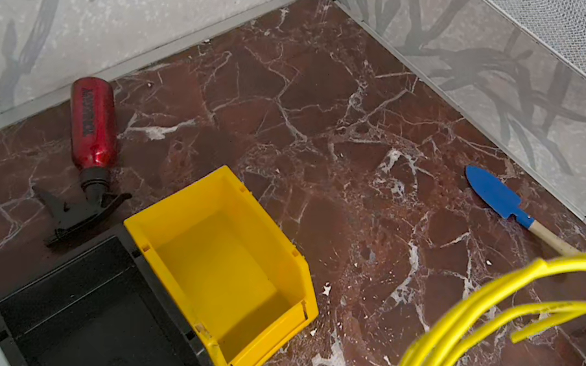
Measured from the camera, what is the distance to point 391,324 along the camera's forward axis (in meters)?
0.52

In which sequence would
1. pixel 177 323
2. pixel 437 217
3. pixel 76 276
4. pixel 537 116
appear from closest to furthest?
pixel 177 323 < pixel 76 276 < pixel 437 217 < pixel 537 116

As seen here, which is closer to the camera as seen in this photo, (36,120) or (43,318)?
(43,318)

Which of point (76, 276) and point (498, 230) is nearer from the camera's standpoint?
point (76, 276)

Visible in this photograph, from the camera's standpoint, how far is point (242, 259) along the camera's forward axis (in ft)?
1.71

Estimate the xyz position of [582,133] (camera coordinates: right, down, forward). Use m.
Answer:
(0.484, -0.078, 0.683)

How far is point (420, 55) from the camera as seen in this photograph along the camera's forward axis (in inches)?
32.74

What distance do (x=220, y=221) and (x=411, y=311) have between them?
0.840ft

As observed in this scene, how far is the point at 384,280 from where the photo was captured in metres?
0.55

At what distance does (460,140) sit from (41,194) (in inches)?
23.48

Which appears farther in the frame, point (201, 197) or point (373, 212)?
point (373, 212)

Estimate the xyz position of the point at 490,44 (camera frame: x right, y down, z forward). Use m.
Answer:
(0.346, -0.226, 0.723)

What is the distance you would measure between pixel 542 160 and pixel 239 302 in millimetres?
594

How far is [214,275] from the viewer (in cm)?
50.6

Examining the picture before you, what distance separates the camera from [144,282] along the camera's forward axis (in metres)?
0.42

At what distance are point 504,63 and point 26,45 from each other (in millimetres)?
708

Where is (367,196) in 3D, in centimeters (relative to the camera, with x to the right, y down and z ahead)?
(10.8, 1.7, 61.0)

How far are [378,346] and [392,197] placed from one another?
7.74 inches

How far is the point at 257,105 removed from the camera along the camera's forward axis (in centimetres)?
65.3

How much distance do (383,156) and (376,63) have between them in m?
0.19

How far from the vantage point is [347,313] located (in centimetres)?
51.8

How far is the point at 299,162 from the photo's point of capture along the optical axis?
0.62m

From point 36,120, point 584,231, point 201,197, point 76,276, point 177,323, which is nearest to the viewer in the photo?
point 177,323
